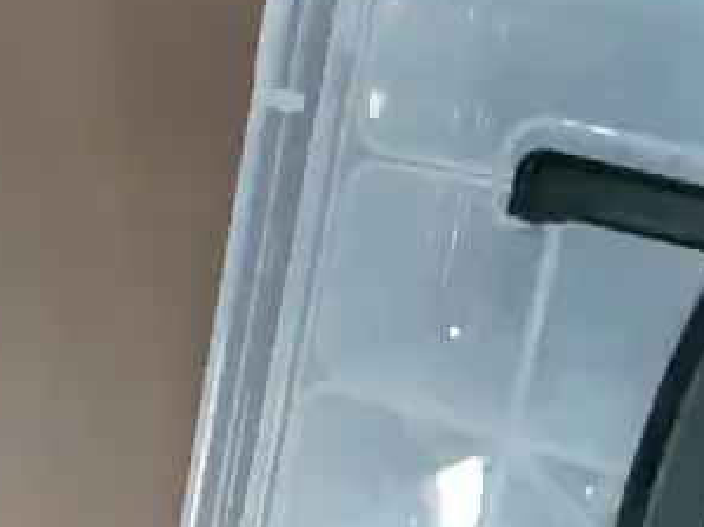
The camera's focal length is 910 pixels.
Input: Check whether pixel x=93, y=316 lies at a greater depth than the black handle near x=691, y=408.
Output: Yes.
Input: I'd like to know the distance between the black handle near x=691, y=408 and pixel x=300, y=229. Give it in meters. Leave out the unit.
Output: 0.111
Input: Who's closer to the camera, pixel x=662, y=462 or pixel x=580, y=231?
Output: pixel x=662, y=462
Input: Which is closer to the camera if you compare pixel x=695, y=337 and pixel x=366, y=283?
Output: pixel x=695, y=337
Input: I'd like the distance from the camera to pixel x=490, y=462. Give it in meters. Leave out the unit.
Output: 0.239
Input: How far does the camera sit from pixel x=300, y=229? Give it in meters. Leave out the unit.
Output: 0.249
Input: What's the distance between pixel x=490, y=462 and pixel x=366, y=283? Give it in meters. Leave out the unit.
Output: 0.057
